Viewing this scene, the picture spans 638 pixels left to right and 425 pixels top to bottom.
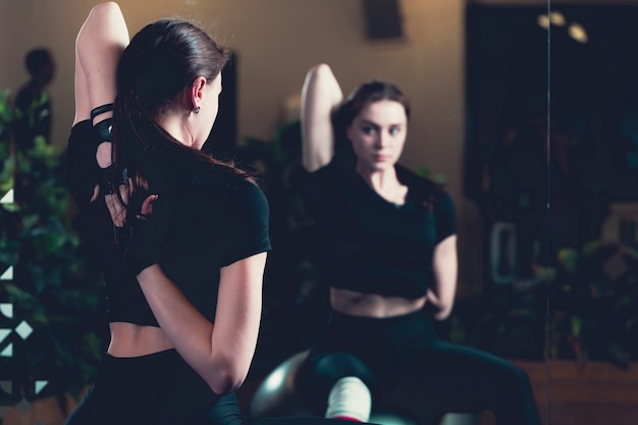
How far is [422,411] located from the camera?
2402mm

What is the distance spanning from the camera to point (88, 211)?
78.2 inches

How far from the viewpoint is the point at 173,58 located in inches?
72.8

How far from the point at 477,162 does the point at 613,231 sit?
0.55 meters

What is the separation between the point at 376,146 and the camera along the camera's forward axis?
246cm

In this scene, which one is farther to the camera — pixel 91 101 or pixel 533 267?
pixel 533 267

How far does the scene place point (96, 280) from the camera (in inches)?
96.3

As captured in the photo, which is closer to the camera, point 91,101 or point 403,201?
point 91,101

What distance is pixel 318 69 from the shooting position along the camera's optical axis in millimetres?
2416

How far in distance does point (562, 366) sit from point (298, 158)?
1.15m

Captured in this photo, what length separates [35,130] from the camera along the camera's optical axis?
2400 mm

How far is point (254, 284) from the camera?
1.72 m

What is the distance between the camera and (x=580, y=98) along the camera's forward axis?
2.63 metres

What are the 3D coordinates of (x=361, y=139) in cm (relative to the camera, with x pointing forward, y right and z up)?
(244, 13, 23)

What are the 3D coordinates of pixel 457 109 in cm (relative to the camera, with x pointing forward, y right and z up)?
(252, 45, 34)

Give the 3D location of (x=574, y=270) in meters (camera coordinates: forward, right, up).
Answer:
(2.62, 0.87, -0.20)

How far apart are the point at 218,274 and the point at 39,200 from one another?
38.5 inches

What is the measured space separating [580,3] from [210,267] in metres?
1.65

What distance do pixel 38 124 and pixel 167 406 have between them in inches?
44.3

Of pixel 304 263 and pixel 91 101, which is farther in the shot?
pixel 304 263

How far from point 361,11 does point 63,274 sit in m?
1.27
